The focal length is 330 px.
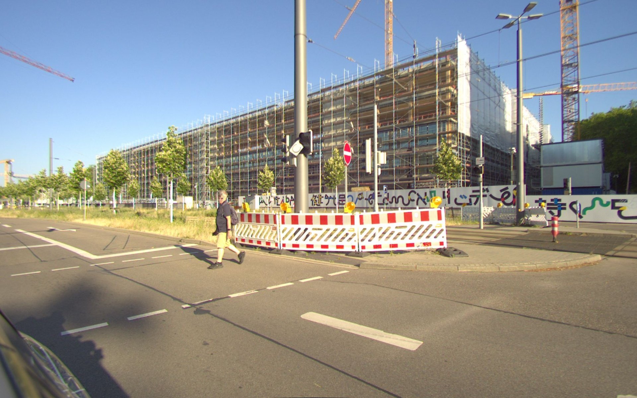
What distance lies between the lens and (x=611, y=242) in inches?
417

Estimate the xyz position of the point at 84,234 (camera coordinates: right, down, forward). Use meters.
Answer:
(-10.72, 1.67, 15.45)

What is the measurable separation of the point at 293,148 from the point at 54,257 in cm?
5521

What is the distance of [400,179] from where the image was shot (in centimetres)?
4805

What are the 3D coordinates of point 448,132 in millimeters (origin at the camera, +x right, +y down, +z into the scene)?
(17134, -8107, 41941)

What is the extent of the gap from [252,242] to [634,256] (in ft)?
31.6

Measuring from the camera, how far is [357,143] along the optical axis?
56.5 metres

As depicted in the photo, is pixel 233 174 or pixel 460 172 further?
pixel 233 174

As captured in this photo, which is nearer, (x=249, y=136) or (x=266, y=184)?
(x=266, y=184)

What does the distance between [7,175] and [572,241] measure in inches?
3692

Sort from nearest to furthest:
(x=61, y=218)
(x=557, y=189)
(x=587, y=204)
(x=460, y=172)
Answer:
(x=460, y=172)
(x=587, y=204)
(x=61, y=218)
(x=557, y=189)

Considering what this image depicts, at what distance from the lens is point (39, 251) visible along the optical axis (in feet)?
33.5

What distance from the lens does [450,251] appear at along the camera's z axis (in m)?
7.55

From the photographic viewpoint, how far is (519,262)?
6688 millimetres

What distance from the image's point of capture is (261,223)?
30.8 ft

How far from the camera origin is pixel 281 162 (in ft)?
215

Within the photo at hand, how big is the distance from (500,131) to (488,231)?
49.2 meters

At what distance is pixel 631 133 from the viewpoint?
6733cm

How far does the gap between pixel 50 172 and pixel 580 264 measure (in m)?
54.0

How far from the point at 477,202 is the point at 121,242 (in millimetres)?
29813

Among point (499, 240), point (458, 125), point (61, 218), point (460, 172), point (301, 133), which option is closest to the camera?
point (499, 240)

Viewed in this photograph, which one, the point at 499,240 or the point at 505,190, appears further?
the point at 505,190

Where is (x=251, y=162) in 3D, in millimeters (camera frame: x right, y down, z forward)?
(-13154, -7259, 70069)
